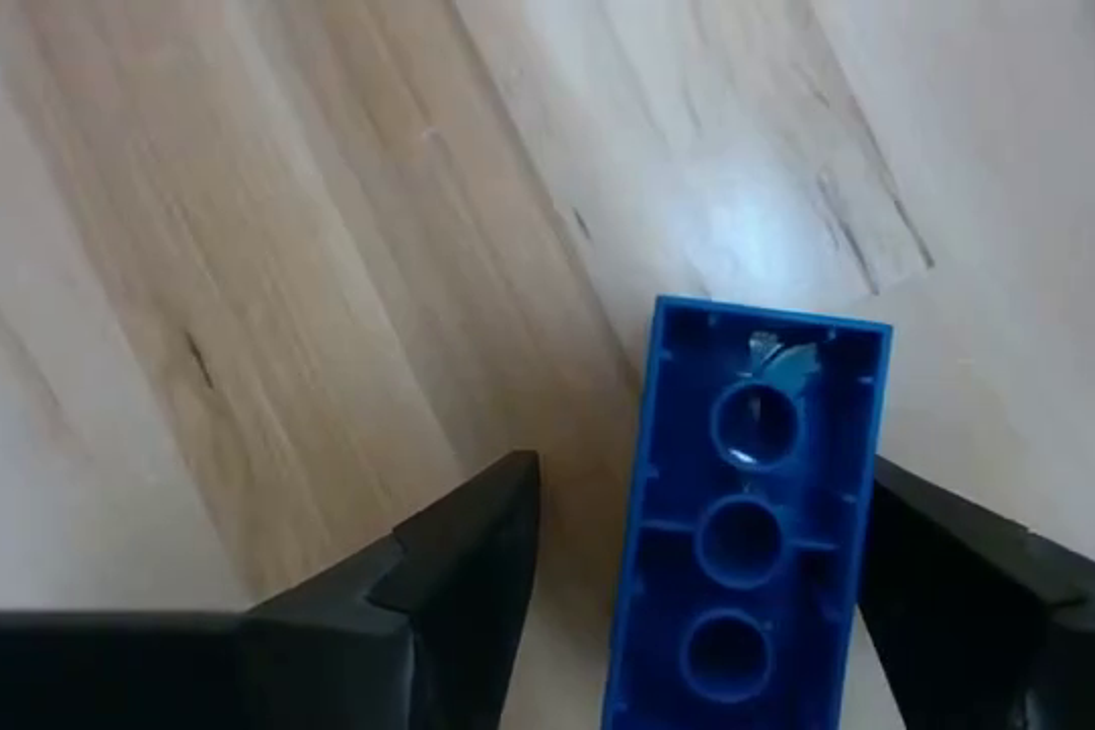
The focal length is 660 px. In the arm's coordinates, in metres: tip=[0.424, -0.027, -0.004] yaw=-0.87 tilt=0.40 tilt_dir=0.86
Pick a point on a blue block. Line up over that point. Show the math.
Blue block: at (765, 378)
Spot straight below the gripper: (686, 481)
Error right in the image ≈ 0.009 m
Error up in the image ≈ 0.016 m
Image right, in the arm's axes = (cos(yaw), sin(yaw)) = (cos(-0.87), sin(-0.87)) = (0.645, -0.764)
Image up, in the arm's axes = (-sin(yaw), cos(yaw)) = (0.764, 0.645)
Move = error right × image right + error up × image up = 0.009 × (0.645, -0.764) + 0.016 × (0.764, 0.645) = (0.018, 0.003) m
New position = tip + move = (0.424, -0.027) + (0.018, 0.003) = (0.442, -0.024) m
Distance to move = √(0.018² + 0.003²) = 0.018 m
Lined up already (within 0.02 m)? 0.018 < 0.02, so yes
